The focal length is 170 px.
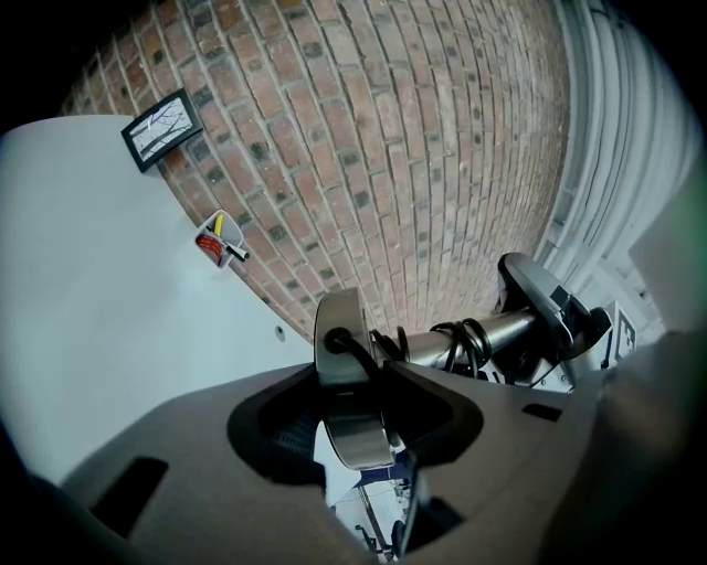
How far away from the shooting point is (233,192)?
303 mm

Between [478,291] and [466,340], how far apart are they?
1.18 metres

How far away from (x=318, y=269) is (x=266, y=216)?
21.8 cm

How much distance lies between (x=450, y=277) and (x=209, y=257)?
91.1 centimetres

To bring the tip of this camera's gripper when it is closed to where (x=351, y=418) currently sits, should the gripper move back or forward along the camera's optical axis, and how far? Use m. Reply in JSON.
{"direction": "back", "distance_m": 0.030}

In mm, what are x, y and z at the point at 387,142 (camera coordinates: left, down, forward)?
(-79, -331, 325)

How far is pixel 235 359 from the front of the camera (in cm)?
30.4

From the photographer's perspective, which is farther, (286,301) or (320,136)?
(286,301)

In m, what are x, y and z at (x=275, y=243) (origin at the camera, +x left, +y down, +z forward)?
(0.208, -0.104, 0.417)

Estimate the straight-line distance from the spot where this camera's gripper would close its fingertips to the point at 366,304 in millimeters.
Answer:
597

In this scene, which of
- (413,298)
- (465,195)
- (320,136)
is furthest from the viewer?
(413,298)

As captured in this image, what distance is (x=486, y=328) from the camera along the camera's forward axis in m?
0.12

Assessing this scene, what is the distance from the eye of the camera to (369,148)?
0.33 m

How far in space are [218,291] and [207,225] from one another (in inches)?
6.06

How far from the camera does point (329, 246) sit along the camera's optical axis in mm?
473

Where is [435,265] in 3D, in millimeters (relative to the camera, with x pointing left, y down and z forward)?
(-350, -72, 669)

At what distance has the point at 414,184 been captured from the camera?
16.33 inches

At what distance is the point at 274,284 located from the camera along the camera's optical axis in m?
0.50

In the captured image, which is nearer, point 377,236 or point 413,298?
point 377,236

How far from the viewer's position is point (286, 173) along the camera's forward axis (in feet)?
1.04

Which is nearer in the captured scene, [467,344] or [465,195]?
[467,344]

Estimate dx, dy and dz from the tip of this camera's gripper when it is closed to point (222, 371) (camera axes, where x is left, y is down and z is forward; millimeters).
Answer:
(265, 122, 145)

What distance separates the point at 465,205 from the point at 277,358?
2.659ft

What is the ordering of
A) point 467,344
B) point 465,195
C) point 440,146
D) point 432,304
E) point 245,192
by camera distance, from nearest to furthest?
point 467,344 → point 245,192 → point 440,146 → point 465,195 → point 432,304

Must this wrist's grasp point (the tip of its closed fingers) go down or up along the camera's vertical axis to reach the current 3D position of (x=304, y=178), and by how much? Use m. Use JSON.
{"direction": "up", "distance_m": 0.290}

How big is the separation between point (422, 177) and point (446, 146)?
0.12 m

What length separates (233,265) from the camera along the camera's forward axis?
0.41m
